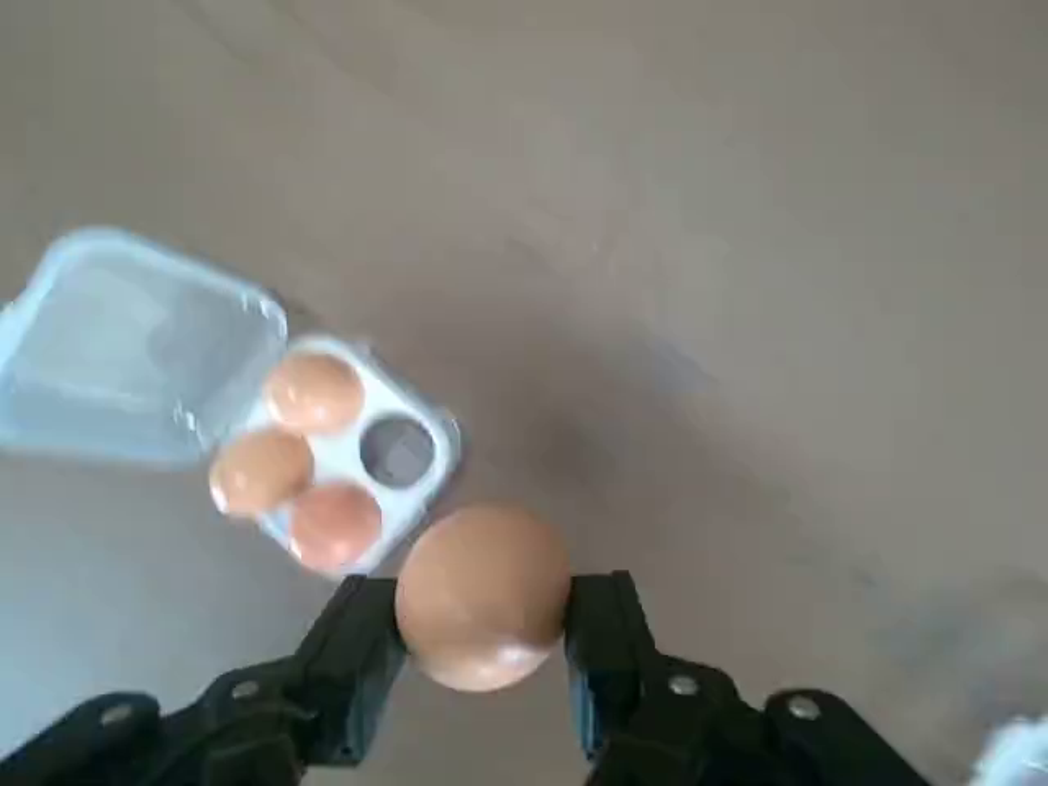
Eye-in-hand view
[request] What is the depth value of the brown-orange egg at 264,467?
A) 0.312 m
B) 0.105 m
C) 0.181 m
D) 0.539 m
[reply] A
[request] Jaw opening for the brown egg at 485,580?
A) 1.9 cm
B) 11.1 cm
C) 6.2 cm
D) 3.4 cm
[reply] D
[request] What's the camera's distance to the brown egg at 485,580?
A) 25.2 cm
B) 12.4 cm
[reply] B
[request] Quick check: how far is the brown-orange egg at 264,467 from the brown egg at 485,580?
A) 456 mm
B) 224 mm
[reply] B
